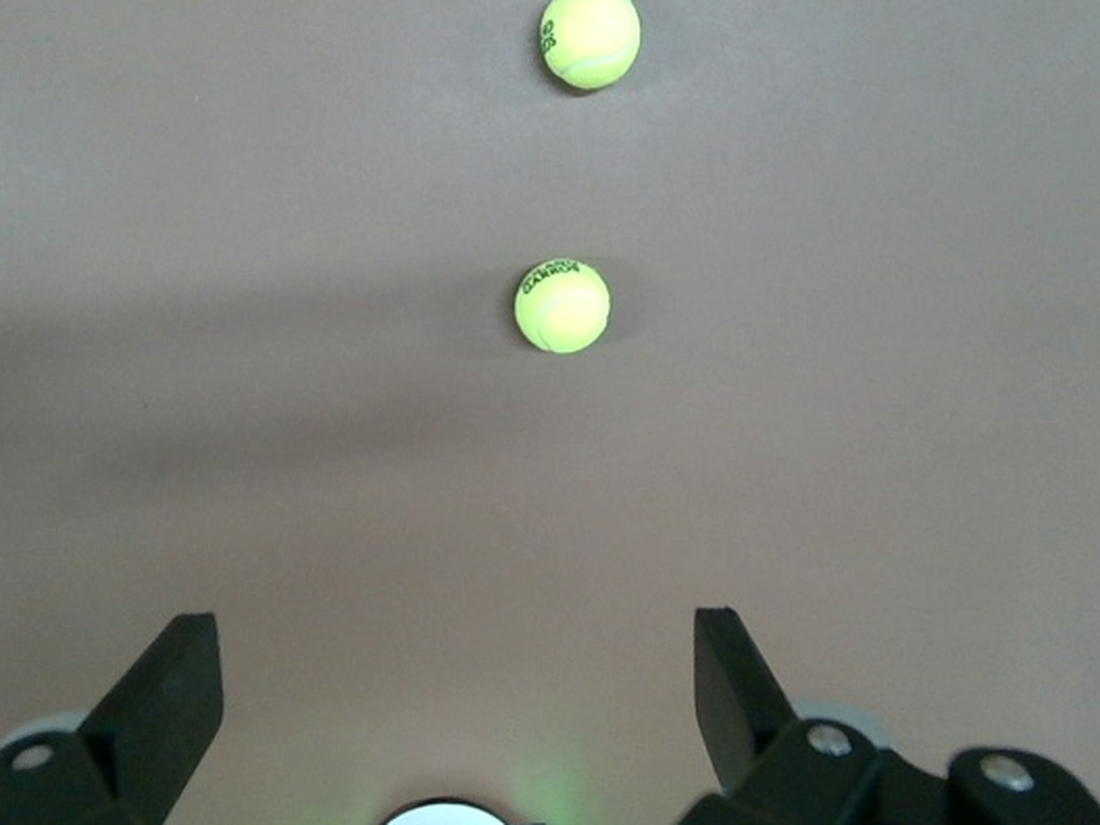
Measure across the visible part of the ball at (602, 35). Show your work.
Actual span ≈ 6.5 cm
Edges: (540, 35), (638, 35)
Span in pixels = 638 − 540 = 98 px
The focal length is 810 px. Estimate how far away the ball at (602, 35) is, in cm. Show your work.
Depth = focal length × actual span / span in pixels = 810 × 6.5 / 98 = 53.7 cm
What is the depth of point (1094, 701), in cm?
71.4
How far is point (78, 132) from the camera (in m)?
0.576
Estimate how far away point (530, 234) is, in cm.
60.6
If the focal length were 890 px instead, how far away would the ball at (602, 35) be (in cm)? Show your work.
Depth = focal length × actual span / span in pixels = 890 × 6.5 / 98 = 59.0 cm
